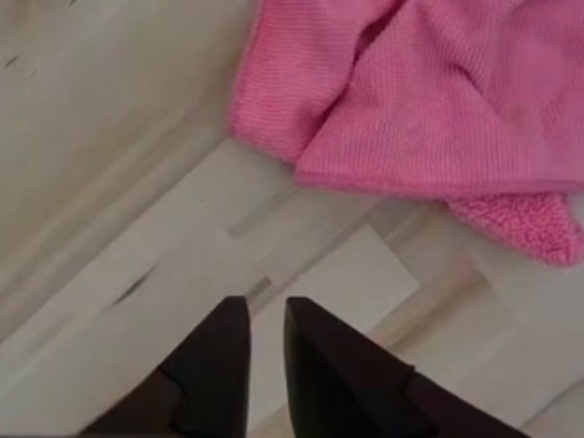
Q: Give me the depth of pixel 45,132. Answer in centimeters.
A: 24.7 cm
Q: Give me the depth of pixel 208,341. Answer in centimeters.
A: 8.3 cm
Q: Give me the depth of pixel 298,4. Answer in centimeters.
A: 23.9 cm
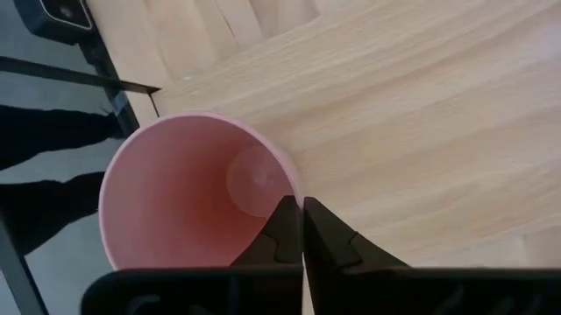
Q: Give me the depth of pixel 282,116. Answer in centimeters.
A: 21.3 cm
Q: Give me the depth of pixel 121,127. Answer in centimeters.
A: 29.1 cm
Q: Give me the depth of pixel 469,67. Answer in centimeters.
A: 18.8 cm
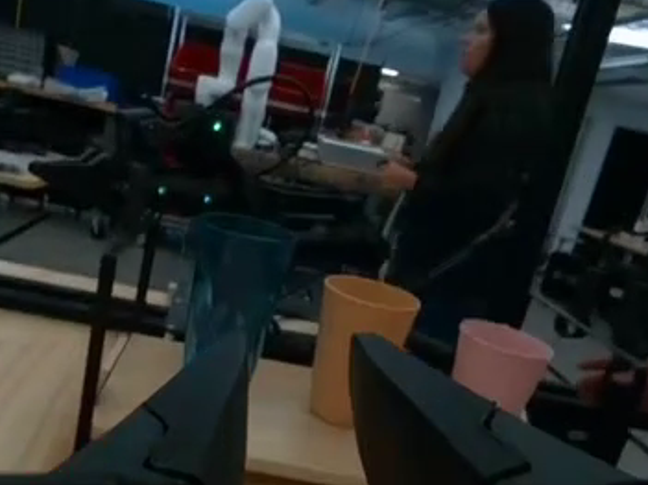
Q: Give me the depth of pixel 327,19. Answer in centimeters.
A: 487.8 cm
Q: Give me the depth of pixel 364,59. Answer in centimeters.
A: 493.1 cm
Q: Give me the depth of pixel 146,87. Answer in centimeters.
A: 443.4 cm
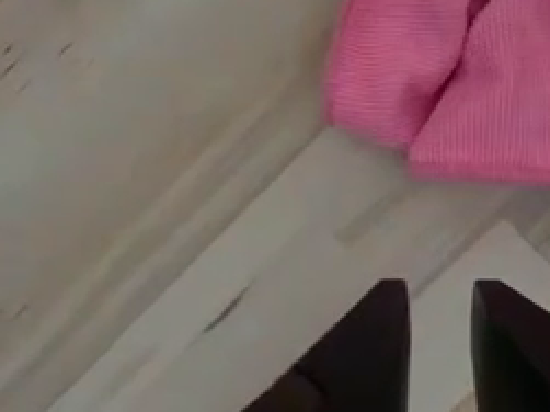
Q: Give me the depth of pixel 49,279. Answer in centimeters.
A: 28.4 cm
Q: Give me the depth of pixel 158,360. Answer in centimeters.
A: 28.5 cm
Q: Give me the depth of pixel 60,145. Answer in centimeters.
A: 27.6 cm
